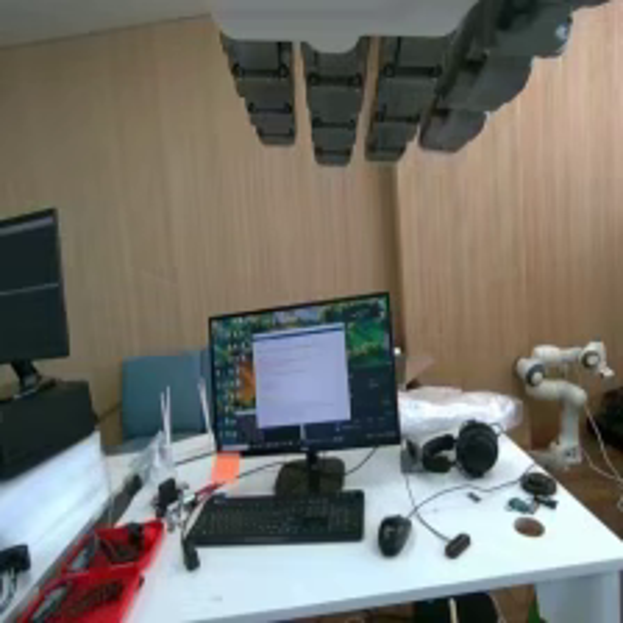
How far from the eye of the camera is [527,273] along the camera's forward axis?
2.75 meters

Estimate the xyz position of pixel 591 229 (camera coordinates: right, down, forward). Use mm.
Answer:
(2023, -448, 2772)

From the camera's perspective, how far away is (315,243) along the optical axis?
111.30 inches

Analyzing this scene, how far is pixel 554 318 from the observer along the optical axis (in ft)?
9.10

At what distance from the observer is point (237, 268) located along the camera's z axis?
282.0 centimetres

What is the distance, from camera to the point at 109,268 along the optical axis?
279.8 cm

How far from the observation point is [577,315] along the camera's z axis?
2.79 m

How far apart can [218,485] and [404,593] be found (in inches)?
25.52

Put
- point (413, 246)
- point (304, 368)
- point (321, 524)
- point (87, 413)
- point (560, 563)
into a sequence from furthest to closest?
point (413, 246), point (87, 413), point (304, 368), point (321, 524), point (560, 563)

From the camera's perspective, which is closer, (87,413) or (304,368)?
(304,368)

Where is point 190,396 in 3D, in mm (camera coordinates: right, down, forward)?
(-842, 437, 2567)

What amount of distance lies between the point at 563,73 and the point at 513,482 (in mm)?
2671

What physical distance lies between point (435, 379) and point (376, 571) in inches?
78.82

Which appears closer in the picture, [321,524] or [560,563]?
[560,563]

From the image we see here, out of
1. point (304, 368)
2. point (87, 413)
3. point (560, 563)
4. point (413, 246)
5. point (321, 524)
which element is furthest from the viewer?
point (413, 246)

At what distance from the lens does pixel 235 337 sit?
3.771ft

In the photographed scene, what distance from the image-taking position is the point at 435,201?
263.1 cm

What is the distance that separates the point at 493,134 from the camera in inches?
104.00

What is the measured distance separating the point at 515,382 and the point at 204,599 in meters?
2.55

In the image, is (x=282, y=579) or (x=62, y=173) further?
(x=62, y=173)

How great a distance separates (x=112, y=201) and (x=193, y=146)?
0.67m

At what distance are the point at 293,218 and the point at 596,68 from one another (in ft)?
7.65

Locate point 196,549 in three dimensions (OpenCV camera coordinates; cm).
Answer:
(-27.9, 42.1, 88.6)
